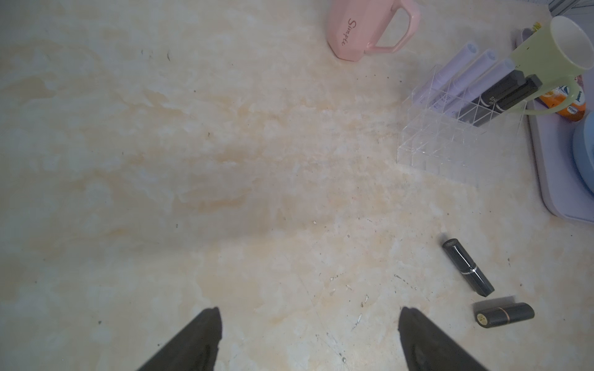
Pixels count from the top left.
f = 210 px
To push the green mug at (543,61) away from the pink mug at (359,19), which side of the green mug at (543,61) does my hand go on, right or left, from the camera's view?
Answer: left
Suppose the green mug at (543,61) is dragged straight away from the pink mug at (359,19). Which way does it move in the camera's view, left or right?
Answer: right
